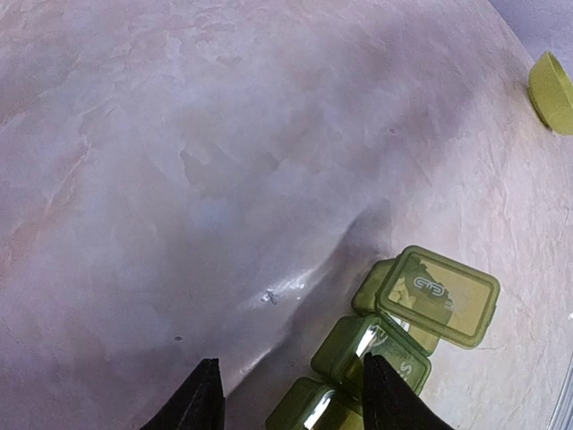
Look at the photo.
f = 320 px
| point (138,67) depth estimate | 5 inches. |
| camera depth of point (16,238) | 3 inches. |
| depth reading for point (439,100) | 7 inches. |
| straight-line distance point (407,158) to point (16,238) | 7 inches. |
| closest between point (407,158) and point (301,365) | Point (301,365). |
